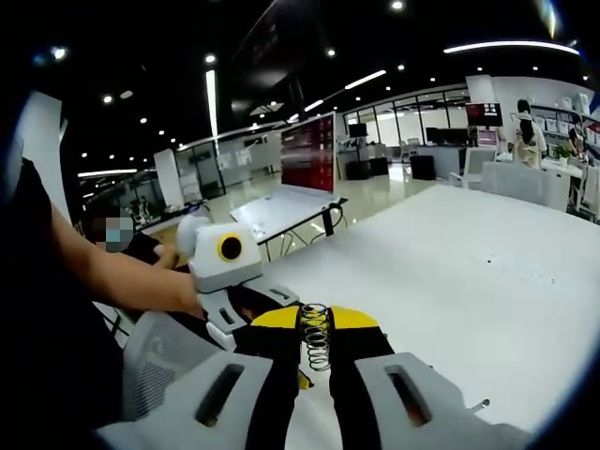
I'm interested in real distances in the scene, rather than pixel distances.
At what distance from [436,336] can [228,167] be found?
591.4cm

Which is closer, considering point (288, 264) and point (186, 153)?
point (288, 264)

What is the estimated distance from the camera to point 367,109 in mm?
5323

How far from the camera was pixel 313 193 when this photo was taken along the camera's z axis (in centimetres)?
60.9

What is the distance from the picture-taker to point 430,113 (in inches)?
163.67

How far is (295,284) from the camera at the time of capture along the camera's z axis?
48.4 cm

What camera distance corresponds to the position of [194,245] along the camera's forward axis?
0.568ft

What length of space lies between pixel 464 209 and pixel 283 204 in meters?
0.712

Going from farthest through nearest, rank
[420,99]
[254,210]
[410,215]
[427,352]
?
[420,99] > [410,215] > [254,210] > [427,352]

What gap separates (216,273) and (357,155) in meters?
5.464

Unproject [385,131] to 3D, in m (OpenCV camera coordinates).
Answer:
(2.346, -2.724, 5.292)

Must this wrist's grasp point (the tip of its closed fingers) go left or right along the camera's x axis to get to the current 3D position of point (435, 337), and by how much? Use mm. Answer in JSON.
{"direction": "right", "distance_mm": 209}

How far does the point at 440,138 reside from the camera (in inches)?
154.08

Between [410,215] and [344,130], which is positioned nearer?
[410,215]

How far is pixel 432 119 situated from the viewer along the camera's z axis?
4.179 meters

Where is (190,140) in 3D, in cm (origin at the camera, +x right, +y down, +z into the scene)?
(-353.0, -245.0, 488.7)

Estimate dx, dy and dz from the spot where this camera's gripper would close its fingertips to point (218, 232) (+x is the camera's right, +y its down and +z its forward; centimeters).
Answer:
(-8.6, -5.1, 4.6)

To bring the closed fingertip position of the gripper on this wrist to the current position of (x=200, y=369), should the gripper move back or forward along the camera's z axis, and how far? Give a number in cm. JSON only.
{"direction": "back", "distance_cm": 8.1}

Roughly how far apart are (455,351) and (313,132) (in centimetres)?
63.7

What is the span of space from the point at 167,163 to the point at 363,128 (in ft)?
16.797

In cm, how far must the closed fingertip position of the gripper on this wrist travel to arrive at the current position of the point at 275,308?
7.4

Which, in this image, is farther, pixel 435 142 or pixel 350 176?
pixel 350 176

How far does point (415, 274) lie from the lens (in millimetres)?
407

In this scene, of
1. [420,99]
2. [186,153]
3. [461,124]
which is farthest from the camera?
[186,153]

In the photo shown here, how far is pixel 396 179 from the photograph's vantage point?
450.8 centimetres

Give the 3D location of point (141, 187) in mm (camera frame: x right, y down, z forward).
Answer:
(-4667, -966, 4055)

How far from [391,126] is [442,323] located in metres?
6.144
